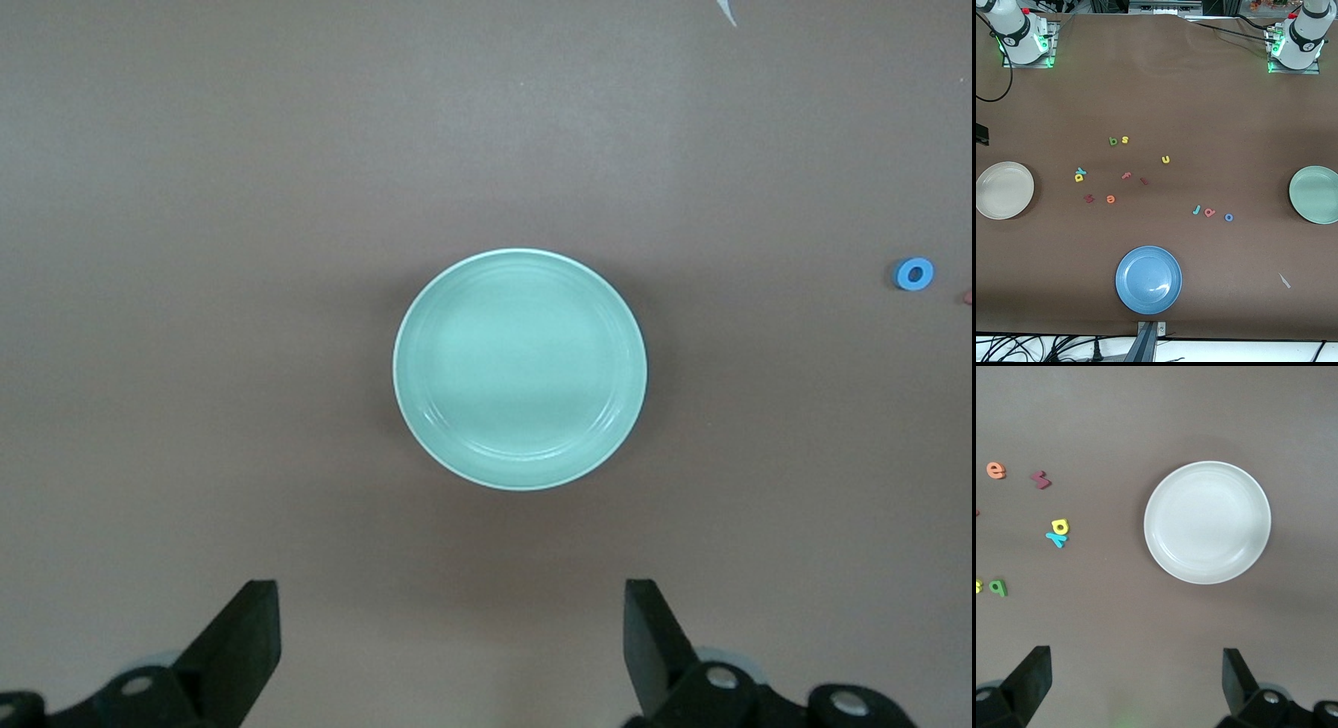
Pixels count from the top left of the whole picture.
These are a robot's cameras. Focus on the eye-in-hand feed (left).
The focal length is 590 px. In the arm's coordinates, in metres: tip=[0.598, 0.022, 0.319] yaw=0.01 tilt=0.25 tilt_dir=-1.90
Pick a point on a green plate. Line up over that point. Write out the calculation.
Green plate: at (519, 369)
Spot straight below the gripper: (510, 320)
Error right in the image ≈ 0.008 m
Error up in the image ≈ -0.041 m
Image right, in the arm's axes = (cos(yaw), sin(yaw)) = (cos(0.01), sin(0.01)) = (1.000, 0.010)
Image up, in the arm's axes = (-sin(yaw), cos(yaw)) = (-0.010, 1.000)
Move = error right * image right + error up * image up = 0.008 * (1.000, 0.010) + (-0.041) * (-0.010, 1.000) = (0.008, -0.041) m
Goal = tip + move = (0.598, 0.022) + (0.008, -0.041) = (0.606, -0.019) m
Length of the move = sqrt(0.008^2 + (-0.041)^2) = 0.042 m
Lined up already (within 0.02 m)? 0.042 >= 0.02, so no
